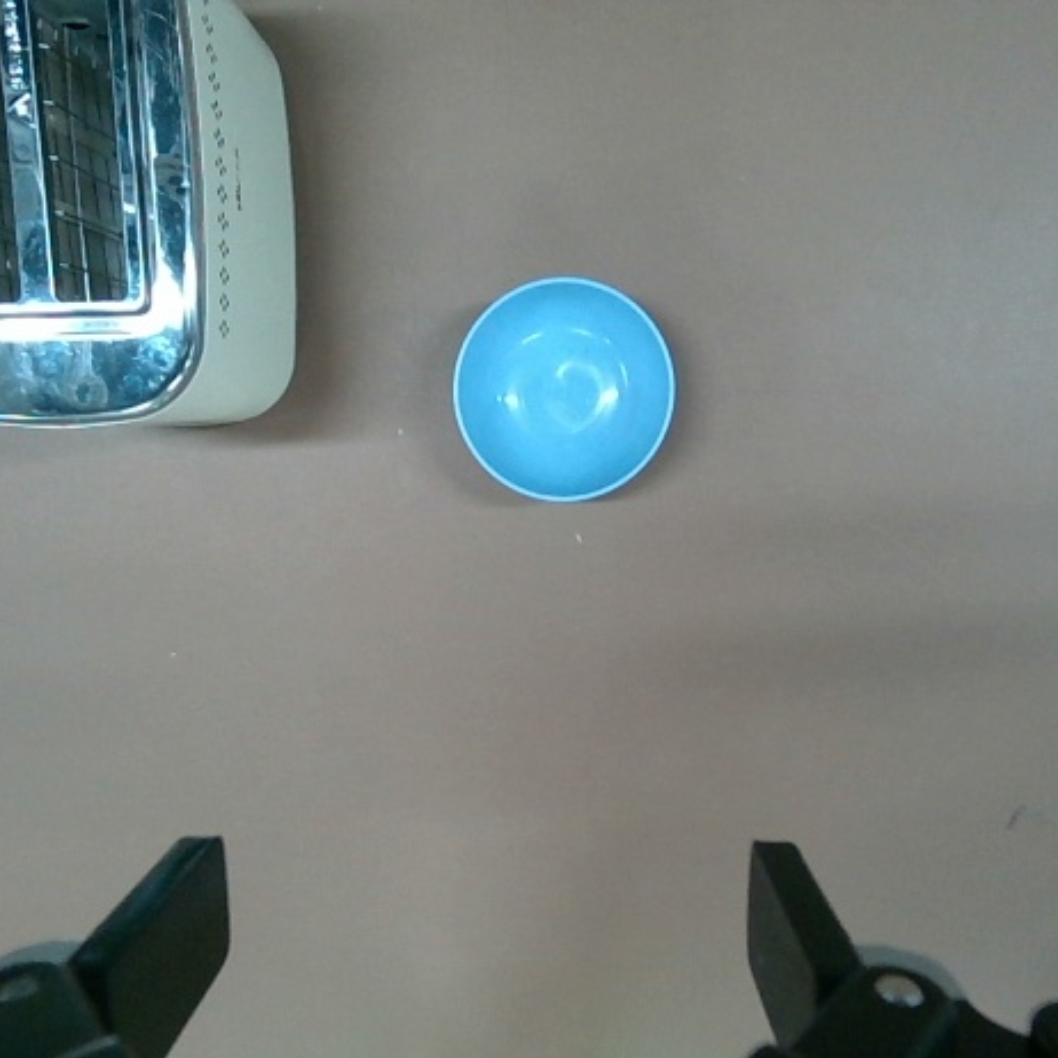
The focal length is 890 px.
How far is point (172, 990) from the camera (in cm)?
13.0
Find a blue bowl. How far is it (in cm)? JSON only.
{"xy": [564, 372], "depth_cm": 58.2}
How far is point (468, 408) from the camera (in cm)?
56.2
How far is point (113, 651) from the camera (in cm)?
62.3
